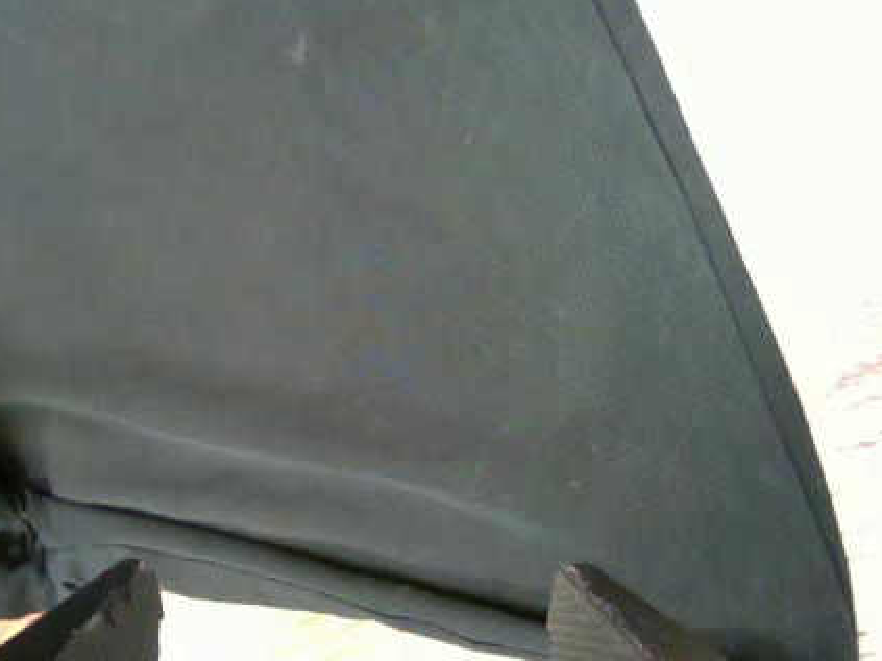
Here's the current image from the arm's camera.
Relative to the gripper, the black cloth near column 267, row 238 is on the left.
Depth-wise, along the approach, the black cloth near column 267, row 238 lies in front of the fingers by 0.209 m.
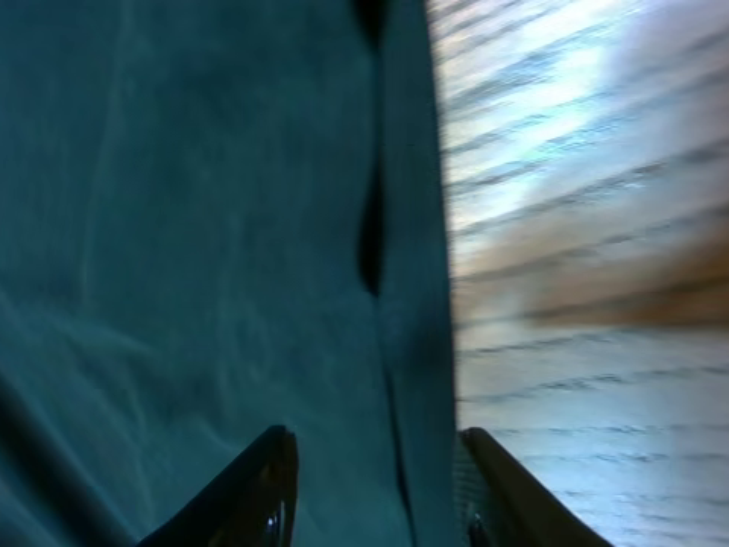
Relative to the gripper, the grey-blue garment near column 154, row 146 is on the left.
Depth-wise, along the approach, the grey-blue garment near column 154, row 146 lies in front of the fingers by 0.089 m.
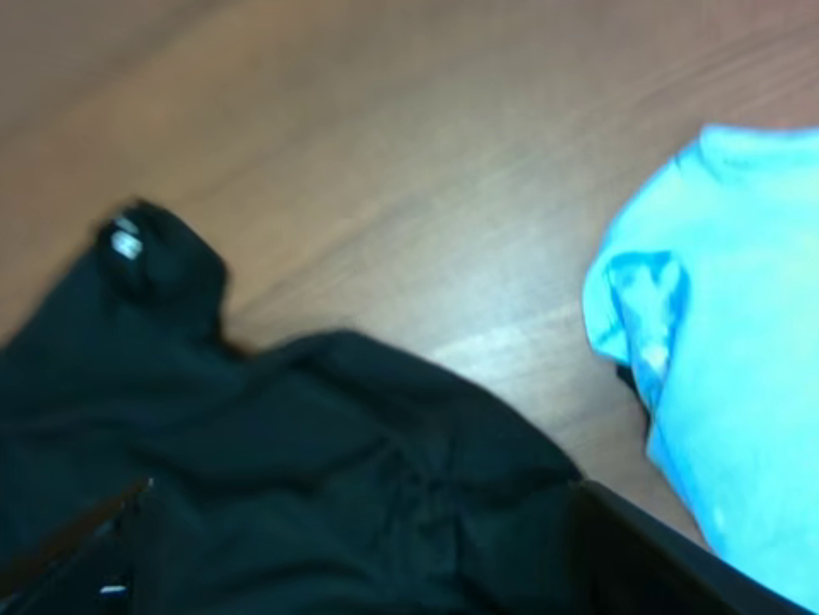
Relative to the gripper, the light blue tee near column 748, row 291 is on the right.
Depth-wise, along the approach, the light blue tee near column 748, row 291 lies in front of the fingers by 0.247 m.
